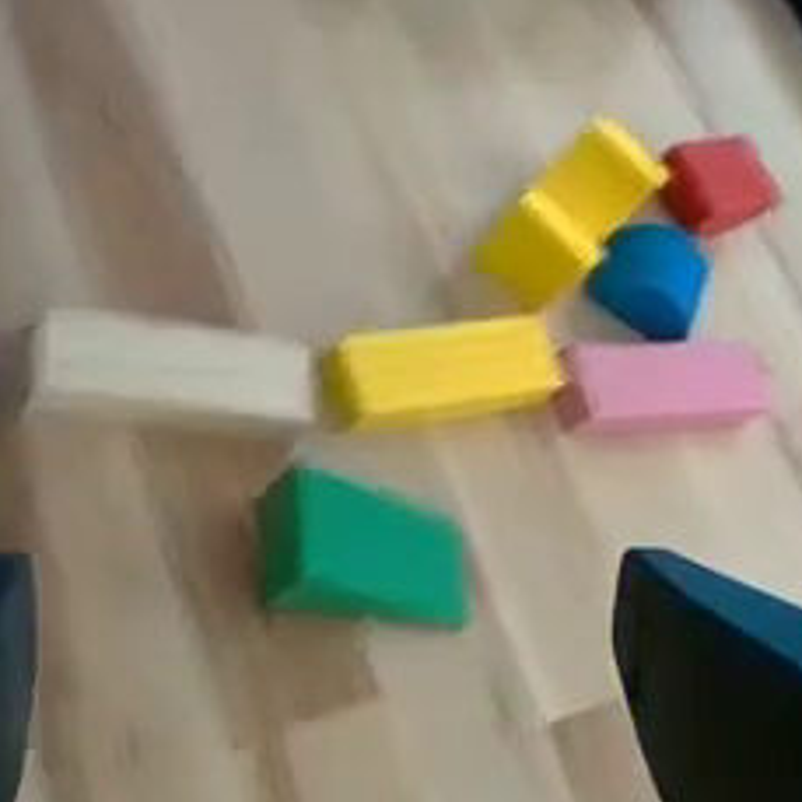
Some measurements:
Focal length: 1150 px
**If this photo were mirrored horizontally, which would appear on the right, the yellow bar block near [604, 176] or the green wedge block near [362, 555]?**
the green wedge block

**Dragging the mouse pointer from the yellow bar block near [604, 176] to the green wedge block near [362, 555] in this image, which way would it move, right or left?**
left

**If the image is split into two equal columns numbered 0 and 1 from the right, which holds the pink bar, column 0 or column 1?**
column 0

**Ranking the objects by how close they appear to the image's bottom edge, closest first, does the green wedge block near [362, 555] rank above the yellow bar block near [604, 176]?**
yes

